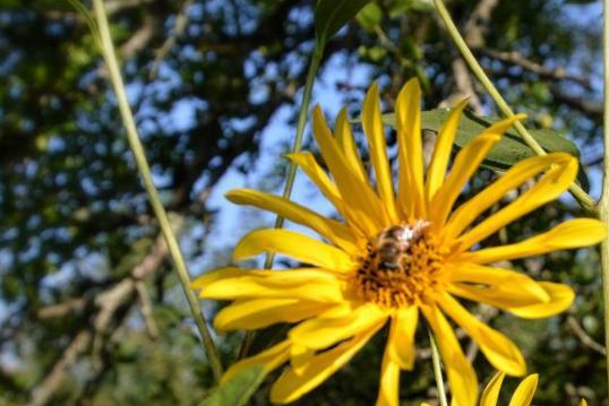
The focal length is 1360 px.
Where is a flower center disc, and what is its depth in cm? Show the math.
Pixel: (399, 266)
Edges: (365, 300), (429, 232)
Size in the image = sqrt((429 - 365)^2 + (300 - 232)^2) = 93 px
True size ≈ 1.9 cm
Distance = focal length * true size / size in the image = 1360 * 1.9 / 93 = 27.8 cm
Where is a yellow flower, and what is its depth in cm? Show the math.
Pixel: (395, 256)
Edges: (216, 326), (575, 175)
Size in the image = sqrt((575 - 216)^2 + (326 - 175)^2) = 389 px
True size ≈ 7.8 cm
Distance = focal length * true size / size in the image = 1360 * 7.8 / 389 = 27.3 cm
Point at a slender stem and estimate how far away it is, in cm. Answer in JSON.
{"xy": [168, 243], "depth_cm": 26.2}
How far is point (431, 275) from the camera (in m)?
0.277
